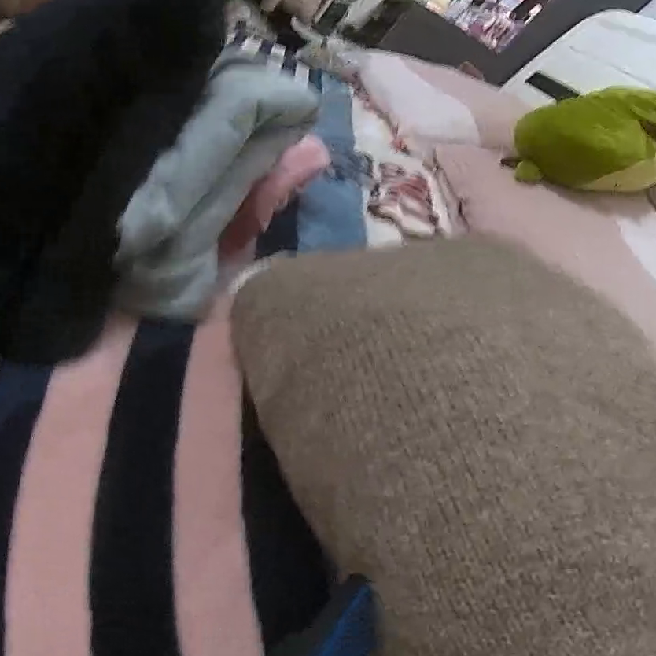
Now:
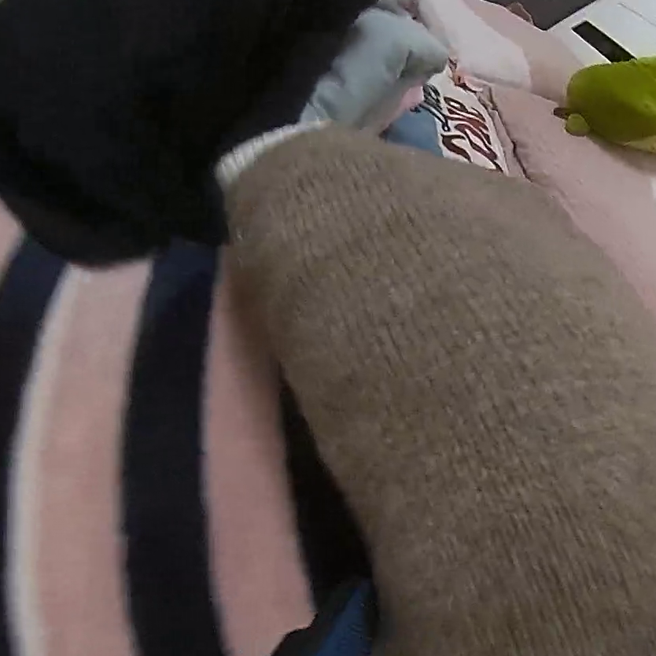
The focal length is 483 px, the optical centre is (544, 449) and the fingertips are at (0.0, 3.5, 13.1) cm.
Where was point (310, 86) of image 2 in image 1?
[147, 167]
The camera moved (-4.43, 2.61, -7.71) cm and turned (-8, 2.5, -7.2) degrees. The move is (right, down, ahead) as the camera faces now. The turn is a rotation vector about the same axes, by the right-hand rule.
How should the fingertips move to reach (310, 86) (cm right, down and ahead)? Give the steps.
In image 1: (147, 167)
Lens distortion: too large to triangulate
Estimated depth ≈ 18.3 cm
Right of the camera ≈ -12.7 cm
Down from the camera ≈ -19.7 cm
From the fingertips = (right, down, depth) − fingertips = (-12.7, -19.7, 18.3) − (0.0, 3.5, 13.1) = (-12.7, -23.2, 5.2) cm
Is that point where the fingertips would close? no
